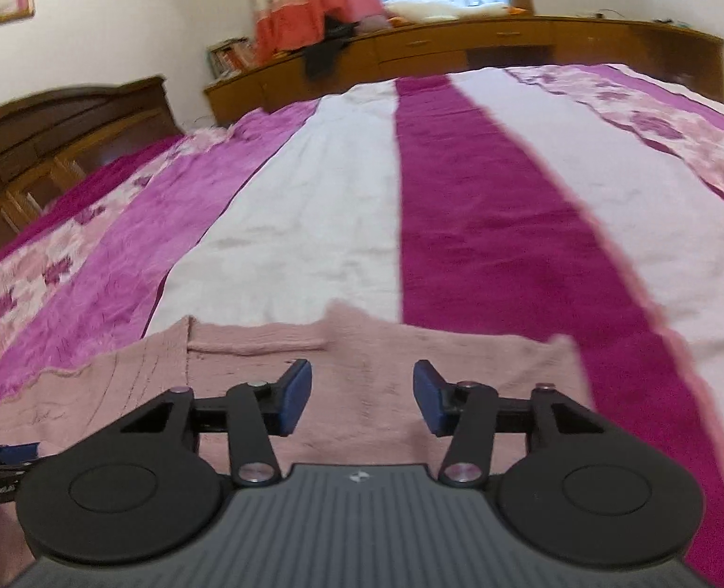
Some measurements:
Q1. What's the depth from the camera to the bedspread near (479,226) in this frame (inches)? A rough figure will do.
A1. 12 in

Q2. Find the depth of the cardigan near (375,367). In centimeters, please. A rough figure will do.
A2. 22 cm

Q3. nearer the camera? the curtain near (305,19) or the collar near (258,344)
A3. The collar

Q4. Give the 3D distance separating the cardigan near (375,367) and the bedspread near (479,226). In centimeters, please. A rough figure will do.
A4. 17 cm

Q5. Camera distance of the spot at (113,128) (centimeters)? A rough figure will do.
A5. 113 cm

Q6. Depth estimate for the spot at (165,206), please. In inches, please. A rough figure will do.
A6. 25 in

